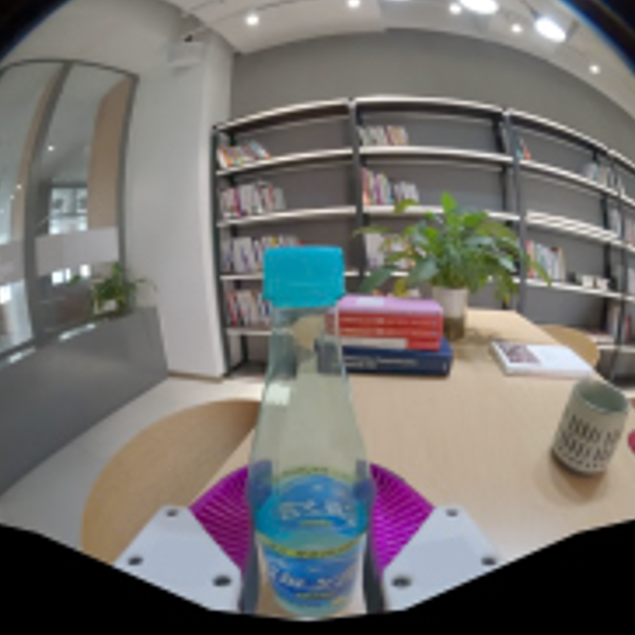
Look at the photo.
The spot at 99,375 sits 5.8 feet from the camera.
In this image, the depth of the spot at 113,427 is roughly 5.5 feet.
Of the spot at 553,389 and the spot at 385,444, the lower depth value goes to the spot at 385,444.
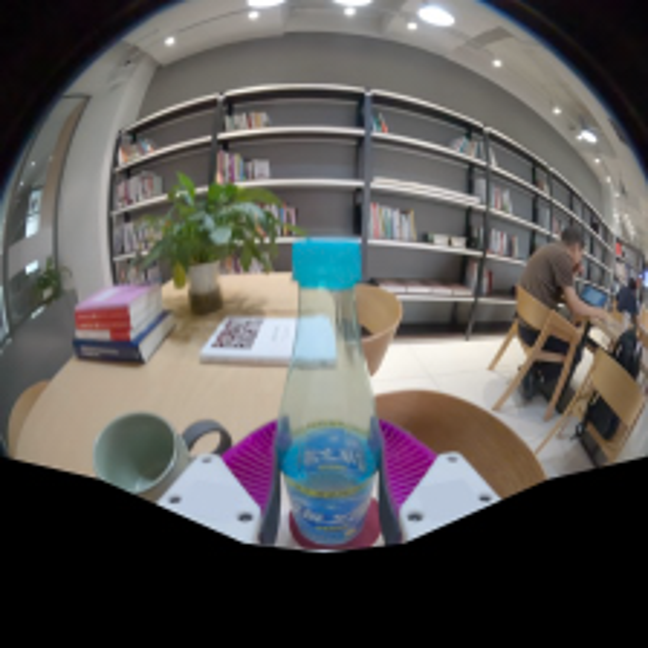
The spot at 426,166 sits 5.5 feet from the camera.
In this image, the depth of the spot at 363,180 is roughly 4.9 feet.
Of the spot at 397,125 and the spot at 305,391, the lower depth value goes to the spot at 305,391.
